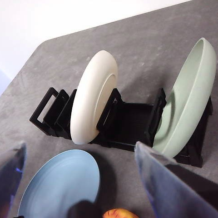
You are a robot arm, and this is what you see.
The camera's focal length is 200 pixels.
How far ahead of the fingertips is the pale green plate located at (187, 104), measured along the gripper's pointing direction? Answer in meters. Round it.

0.10 meters

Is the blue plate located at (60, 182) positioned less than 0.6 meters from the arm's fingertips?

yes

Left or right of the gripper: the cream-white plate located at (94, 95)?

right

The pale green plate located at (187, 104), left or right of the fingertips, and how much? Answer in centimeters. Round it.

right by 12 centimeters

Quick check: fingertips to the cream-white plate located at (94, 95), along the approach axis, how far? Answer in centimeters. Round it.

21 centimeters

